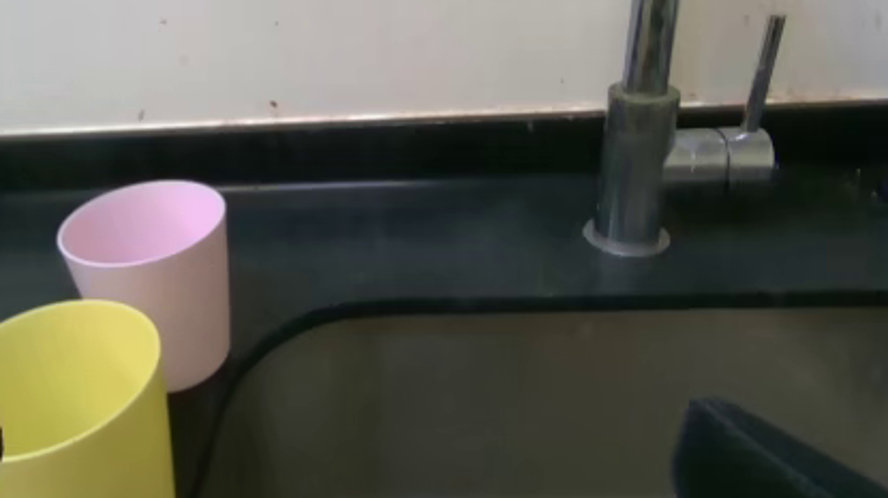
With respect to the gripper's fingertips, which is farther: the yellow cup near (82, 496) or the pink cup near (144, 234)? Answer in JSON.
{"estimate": "pink cup"}
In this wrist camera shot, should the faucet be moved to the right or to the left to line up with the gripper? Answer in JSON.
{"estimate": "left"}
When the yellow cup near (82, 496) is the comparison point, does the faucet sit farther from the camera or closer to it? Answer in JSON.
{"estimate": "farther"}
